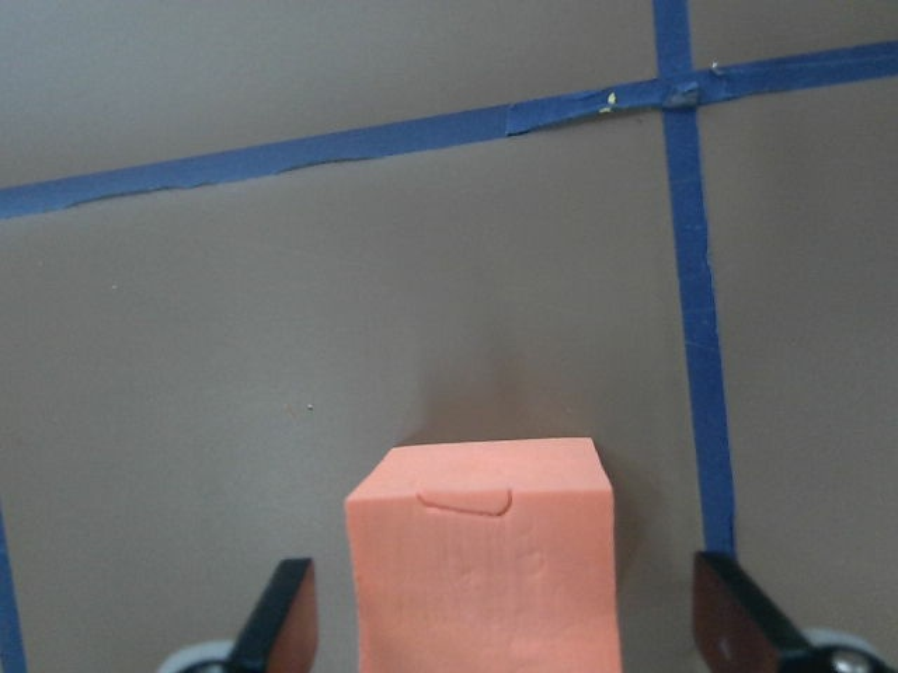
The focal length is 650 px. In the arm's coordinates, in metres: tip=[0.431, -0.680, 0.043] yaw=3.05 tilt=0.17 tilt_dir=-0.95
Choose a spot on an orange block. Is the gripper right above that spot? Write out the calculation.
Orange block: at (481, 540)
Where the gripper would land: (500, 572)
Offset right in the image ≈ -0.003 m
Offset up in the image ≈ 0.015 m
Image right, in the arm's axes = (cos(yaw), sin(yaw)) = (cos(3.05), sin(3.05)) = (-0.996, 0.091)
Image up, in the arm's axes = (-sin(yaw), cos(yaw)) = (-0.091, -0.996)
Move = offset right * image right + offset up * image up = -0.003 * (-0.996, 0.091) + 0.015 * (-0.091, -0.996) = (0.002, -0.015) m
Goal = tip + move = (0.431, -0.680) + (0.002, -0.015) = (0.433, -0.695) m
Distance to move = sqrt(0.002^2 + (-0.015)^2) = 0.015 m
Lined up (within 0.02 m)? 0.015 < 0.02, so yes
